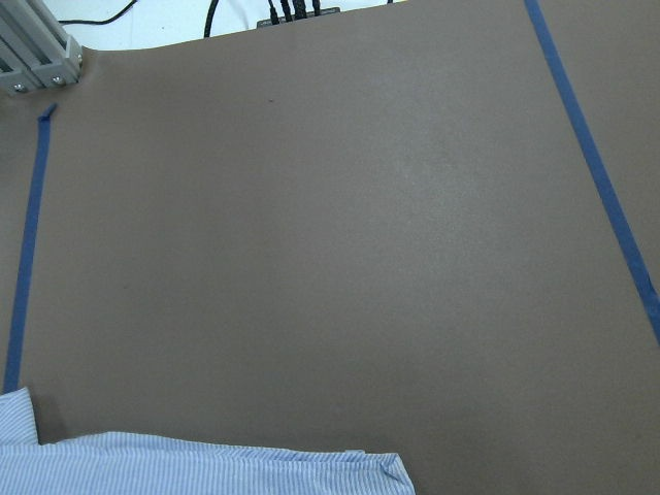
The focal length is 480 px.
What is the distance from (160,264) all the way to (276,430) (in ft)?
0.45

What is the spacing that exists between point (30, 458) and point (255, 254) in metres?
0.18

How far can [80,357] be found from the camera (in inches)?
12.08

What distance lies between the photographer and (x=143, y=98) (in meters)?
0.39

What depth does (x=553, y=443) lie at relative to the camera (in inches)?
10.19

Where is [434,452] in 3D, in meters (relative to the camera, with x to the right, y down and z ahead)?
(0.057, 0.114, 0.263)

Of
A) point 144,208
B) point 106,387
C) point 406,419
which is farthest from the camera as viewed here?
point 144,208

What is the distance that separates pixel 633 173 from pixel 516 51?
0.13m

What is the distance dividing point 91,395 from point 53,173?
177 millimetres

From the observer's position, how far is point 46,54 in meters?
0.37

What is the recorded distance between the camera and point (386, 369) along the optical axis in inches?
11.15

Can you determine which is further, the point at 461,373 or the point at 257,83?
the point at 257,83

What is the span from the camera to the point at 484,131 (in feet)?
1.12

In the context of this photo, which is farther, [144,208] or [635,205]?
[144,208]

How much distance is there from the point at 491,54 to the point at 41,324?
1.242ft

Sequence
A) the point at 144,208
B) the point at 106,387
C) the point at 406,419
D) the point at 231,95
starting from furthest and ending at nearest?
the point at 231,95 → the point at 144,208 → the point at 106,387 → the point at 406,419

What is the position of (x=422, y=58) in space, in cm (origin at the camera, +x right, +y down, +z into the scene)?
(7.1, -14.7, 37.3)

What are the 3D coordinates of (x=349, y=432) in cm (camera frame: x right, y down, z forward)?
(1.0, 10.6, 27.2)

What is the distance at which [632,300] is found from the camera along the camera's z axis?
0.28 m

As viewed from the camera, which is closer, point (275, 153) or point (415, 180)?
point (415, 180)

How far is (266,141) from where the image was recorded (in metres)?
0.36

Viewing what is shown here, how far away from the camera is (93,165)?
1.201 feet

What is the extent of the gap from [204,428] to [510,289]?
20.3 centimetres
